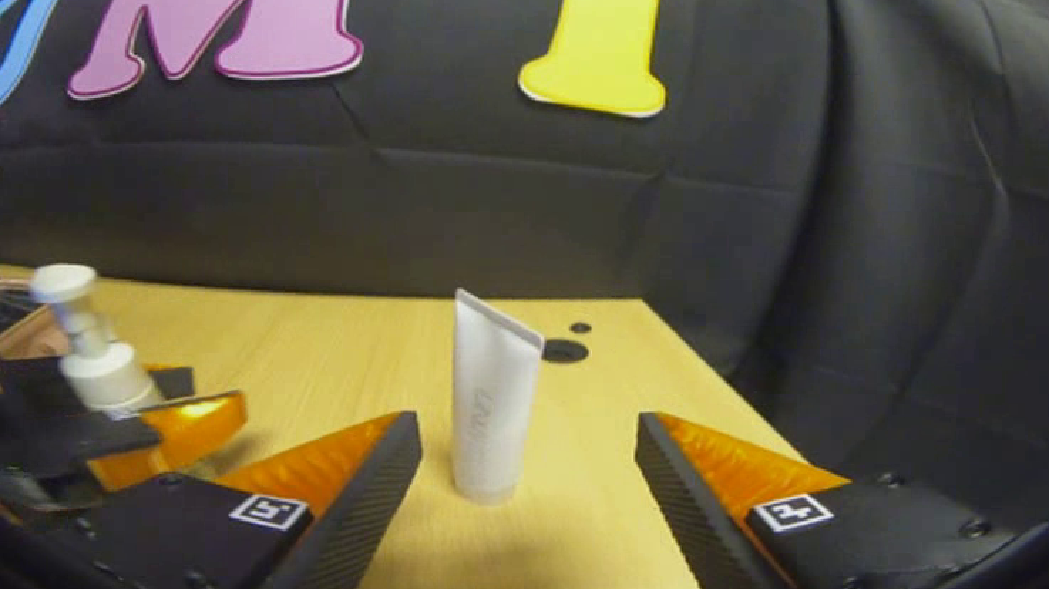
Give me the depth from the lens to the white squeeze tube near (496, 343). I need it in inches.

7.5 in

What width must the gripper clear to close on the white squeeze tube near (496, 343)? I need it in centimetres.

3.9 cm

